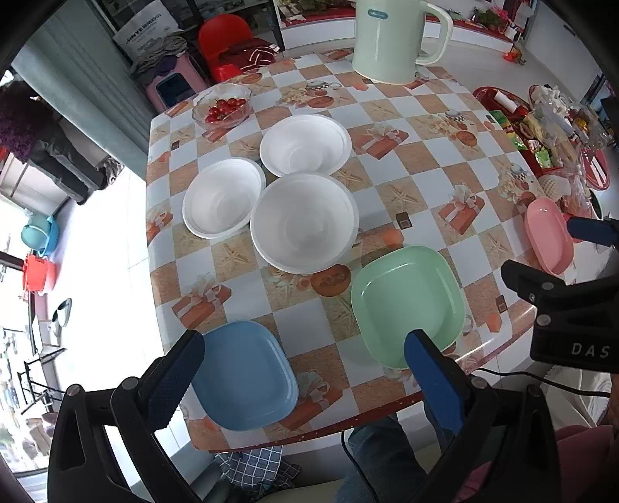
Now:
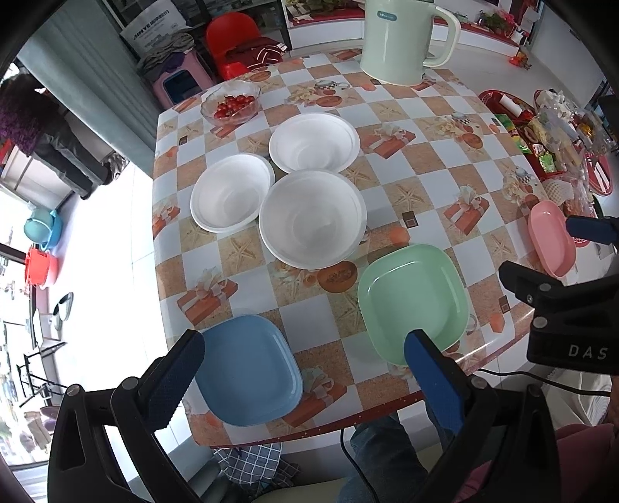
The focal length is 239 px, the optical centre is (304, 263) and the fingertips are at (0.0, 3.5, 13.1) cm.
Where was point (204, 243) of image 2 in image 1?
[197, 249]
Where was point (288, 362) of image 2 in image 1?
[283, 367]
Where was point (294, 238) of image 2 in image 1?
[287, 242]
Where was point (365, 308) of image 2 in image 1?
[359, 311]
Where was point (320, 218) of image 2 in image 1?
[312, 221]
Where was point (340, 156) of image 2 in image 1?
[332, 157]
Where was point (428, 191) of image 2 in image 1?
[421, 191]
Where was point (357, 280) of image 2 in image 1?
[350, 283]
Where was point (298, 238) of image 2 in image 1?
[290, 242]
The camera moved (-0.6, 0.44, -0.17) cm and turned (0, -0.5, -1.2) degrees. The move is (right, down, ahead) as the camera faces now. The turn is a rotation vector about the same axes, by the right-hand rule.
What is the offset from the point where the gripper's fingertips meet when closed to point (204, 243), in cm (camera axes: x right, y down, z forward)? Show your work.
Same point in image 1: (197, 249)
Lens distortion: small
Corrected for the turn = (197, 249) rotated by (0, 0.5, 1.2) degrees = (200, 247)
Disparity in x = 200 - 204 = -4 px, too small to triangulate
Depth ≈ 31.0 cm
Right of the camera ≈ -13.9 cm
Down from the camera ≈ -2.8 cm
From the fingertips = (right, down, depth) - fingertips = (-13.9, -2.8, 31.0) - (0.0, 3.5, 13.1) = (-13.9, -6.3, 17.9) cm
If I closed now, would that point be between the fingertips? no
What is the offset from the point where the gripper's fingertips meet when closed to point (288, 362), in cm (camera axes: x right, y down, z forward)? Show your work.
Same point in image 1: (283, 367)
Lens distortion: small
Corrected for the turn = (283, 367) rotated by (0, 0.5, 1.2) degrees = (283, 366)
Disparity in x = 283 - 288 = -5 px, too small to triangulate
Depth ≈ 26.0 cm
Right of the camera ≈ -1.8 cm
Down from the camera ≈ 11.5 cm
From the fingertips = (right, down, depth) - fingertips = (-1.8, 11.5, 26.0) - (0.0, 3.5, 13.1) = (-1.8, 8.0, 12.9) cm
If I closed now, would that point be between the fingertips? no
